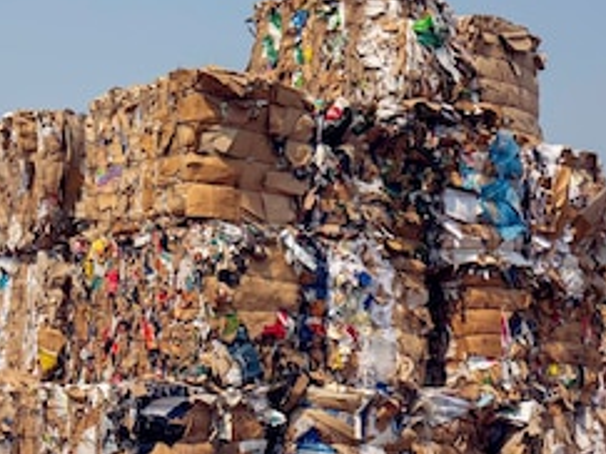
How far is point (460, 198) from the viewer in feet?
34.1

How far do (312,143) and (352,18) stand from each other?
1.23m

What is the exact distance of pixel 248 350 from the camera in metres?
8.94

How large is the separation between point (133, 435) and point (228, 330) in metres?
0.82

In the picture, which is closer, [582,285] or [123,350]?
[123,350]

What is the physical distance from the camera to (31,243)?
9.82 m

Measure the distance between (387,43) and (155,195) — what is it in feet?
6.83

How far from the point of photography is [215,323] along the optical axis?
8799 millimetres

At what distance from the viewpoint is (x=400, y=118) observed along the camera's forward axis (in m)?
9.96

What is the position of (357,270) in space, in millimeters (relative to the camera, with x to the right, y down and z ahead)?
(336, 270, 9667)

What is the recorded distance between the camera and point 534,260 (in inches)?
424

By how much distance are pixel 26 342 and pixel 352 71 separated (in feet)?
9.11

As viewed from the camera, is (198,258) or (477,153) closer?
(198,258)

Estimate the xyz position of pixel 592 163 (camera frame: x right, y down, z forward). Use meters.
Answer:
(2.08, -0.45, 11.44)

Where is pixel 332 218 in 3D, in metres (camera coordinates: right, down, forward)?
(0.18, -0.05, 9.64)

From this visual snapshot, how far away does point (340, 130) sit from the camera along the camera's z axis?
9774 mm

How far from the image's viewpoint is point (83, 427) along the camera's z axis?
876 cm

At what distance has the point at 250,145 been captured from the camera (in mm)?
9254

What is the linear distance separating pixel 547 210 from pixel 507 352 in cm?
116

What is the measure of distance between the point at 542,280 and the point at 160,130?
304 cm

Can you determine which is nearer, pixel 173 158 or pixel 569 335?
pixel 173 158
